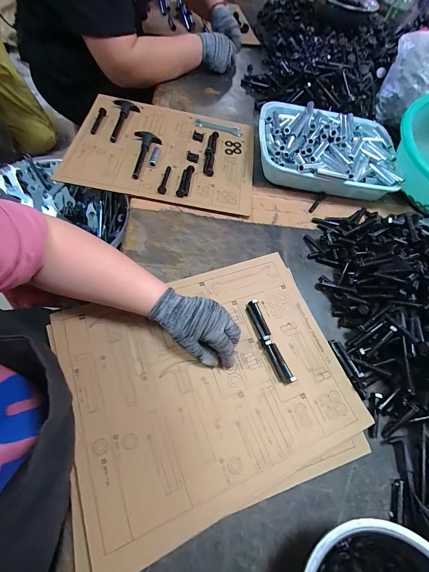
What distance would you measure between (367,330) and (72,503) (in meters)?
0.457

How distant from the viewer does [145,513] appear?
312 millimetres

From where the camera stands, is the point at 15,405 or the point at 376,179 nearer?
the point at 15,405

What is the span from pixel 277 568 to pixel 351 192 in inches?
25.33

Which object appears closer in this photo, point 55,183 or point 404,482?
point 404,482

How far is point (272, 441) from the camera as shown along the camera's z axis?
14.42 inches

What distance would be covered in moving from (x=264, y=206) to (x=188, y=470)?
0.482 metres

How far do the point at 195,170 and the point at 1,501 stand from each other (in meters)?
0.571

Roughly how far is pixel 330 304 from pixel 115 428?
389 mm

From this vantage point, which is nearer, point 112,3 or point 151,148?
point 151,148

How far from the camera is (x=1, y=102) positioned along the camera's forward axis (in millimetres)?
1548

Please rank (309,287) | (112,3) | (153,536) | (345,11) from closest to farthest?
1. (153,536)
2. (309,287)
3. (112,3)
4. (345,11)

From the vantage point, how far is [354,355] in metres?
0.454

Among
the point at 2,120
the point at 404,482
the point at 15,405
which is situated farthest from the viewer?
the point at 2,120

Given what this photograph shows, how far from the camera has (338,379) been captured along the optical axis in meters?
0.421

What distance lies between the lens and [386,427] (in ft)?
1.342

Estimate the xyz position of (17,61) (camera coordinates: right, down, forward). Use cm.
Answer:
(-131.0, -148.9, 185.6)

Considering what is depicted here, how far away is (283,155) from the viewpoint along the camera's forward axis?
595 mm

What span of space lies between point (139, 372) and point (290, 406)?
21.6cm

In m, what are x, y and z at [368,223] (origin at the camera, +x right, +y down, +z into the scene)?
(0.291, -0.118, 0.528)

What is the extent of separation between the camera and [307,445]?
370 millimetres

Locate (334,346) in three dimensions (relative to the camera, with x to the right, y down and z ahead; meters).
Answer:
(0.191, 0.096, 0.445)

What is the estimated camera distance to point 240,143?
26.35 inches
